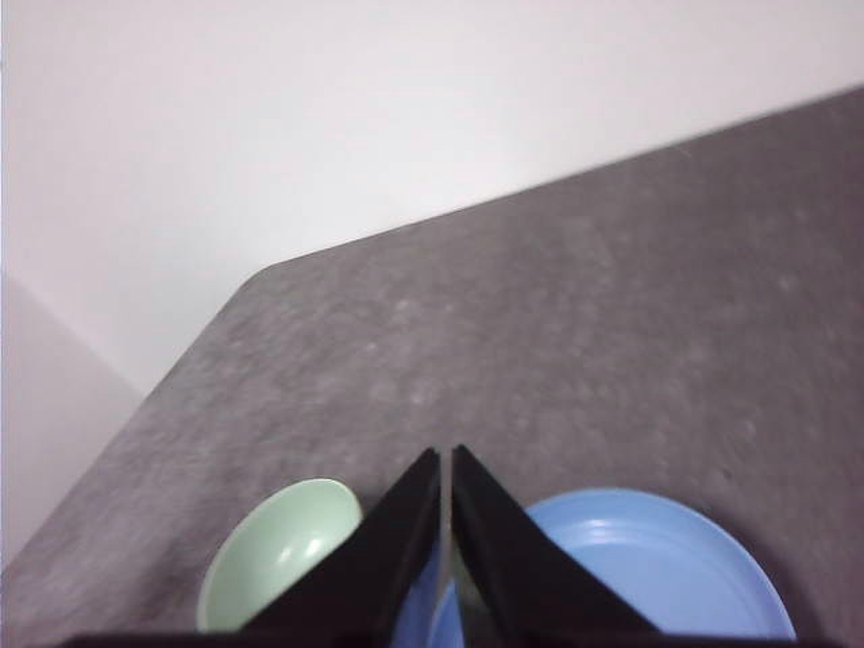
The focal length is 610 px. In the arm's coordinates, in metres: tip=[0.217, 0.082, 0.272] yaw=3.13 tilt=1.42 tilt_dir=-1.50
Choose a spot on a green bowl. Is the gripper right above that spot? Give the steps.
Green bowl: pixel (301, 523)
Going straight down, the gripper lands: below the picture
Error right in the picture ≈ -0.247 m
Error up in the picture ≈ 0.243 m
Picture right, in the arm's axes = (cos(yaw), sin(yaw)) = (cos(3.13), sin(3.13)) = (-1.000, 0.012)
Picture up, in the arm's axes = (-sin(yaw), cos(yaw)) = (-0.012, -1.000)
Move = error right × picture right + error up × picture up = -0.247 × (-1.000, 0.012) + 0.243 × (-0.012, -1.000) = (0.244, -0.246) m
Goal = tip + move = (0.217, 0.082) + (0.244, -0.246) = (0.461, -0.164) m
Distance to move = √(0.244² + (-0.246)²) = 0.346 m
Lined up (within 0.02 m)? 0.346 ≥ 0.02, so no
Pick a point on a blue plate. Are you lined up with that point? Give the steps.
Blue plate: pixel (658, 552)
Going straight down, the gripper lands: below the picture
Error right in the picture ≈ 0.003 m
Error up in the picture ≈ 0.146 m
Picture right, in the arm's axes = (cos(yaw), sin(yaw)) = (cos(3.13), sin(3.13)) = (-1.000, 0.012)
Picture up, in the arm's axes = (-sin(yaw), cos(yaw)) = (-0.012, -1.000)
Move = error right × picture right + error up × picture up = 0.003 × (-1.000, 0.012) + 0.146 × (-0.012, -1.000) = (-0.005, -0.146) m
Goal = tip + move = (0.217, 0.082) + (-0.005, -0.146) = (0.212, -0.064) m
Distance to move = √((-0.005)² + (-0.146)²) = 0.146 m
Lined up (within 0.02 m)? 0.146 ≥ 0.02, so no
